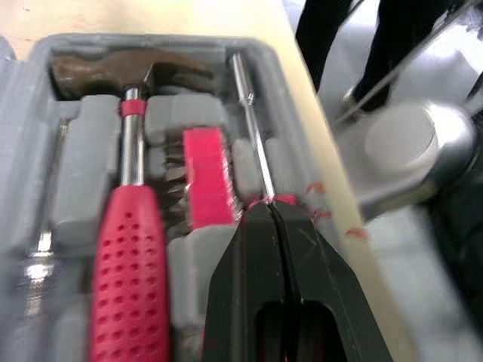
- How wide is the pink bit holder where the fingers would close on it?
- It's about 0.7 inches across.
- Now find how far the hammer is from the pink bit holder.
- Straight line: 1.5 inches.
- Ranking the screwdriver and the hammer by distance from the camera, which comes out farther?
- I think the screwdriver.
- Depth of the pink bit holder from the viewer?
- 4.4 inches from the camera.
